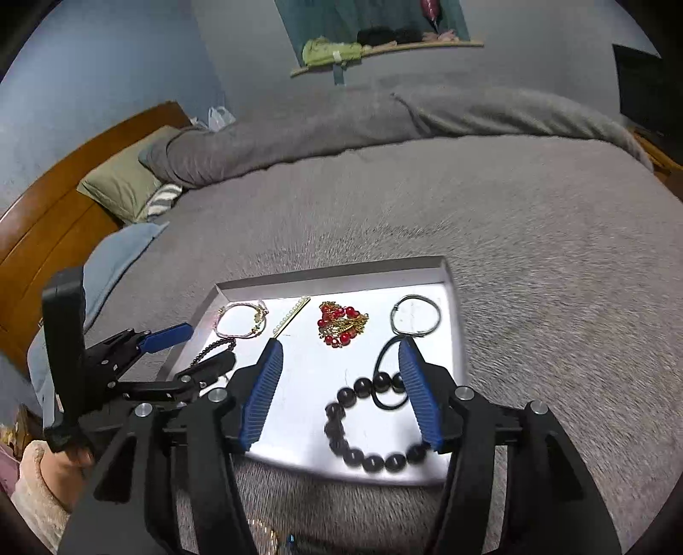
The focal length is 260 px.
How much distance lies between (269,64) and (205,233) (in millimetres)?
2039

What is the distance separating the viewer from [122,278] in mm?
582

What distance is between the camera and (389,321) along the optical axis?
0.783ft

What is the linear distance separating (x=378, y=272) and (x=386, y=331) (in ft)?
0.20

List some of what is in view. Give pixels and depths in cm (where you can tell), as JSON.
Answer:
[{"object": "big black bead bracelet", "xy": [363, 430]}, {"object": "black hair tie", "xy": [386, 375]}, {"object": "wooden headboard", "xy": [51, 221]}, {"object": "pillow", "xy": [124, 188], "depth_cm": 81.7}]

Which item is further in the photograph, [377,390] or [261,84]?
[261,84]

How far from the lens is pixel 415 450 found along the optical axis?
0.14 meters

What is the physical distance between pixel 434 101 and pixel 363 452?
2.413ft

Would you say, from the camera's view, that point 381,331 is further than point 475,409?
Yes

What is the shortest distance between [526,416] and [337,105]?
936 mm

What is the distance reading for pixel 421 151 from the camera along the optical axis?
1.703ft

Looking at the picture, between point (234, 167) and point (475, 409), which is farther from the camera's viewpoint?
point (234, 167)

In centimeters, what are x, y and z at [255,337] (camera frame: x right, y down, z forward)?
(-9.3, 6.5, 28.2)

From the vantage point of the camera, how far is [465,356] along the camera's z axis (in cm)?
15.4

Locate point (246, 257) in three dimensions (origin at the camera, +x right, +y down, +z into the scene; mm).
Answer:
(-152, -38, 417)

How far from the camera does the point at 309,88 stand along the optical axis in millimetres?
1771

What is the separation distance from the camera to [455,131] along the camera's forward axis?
0.53 metres

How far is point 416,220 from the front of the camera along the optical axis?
346 millimetres
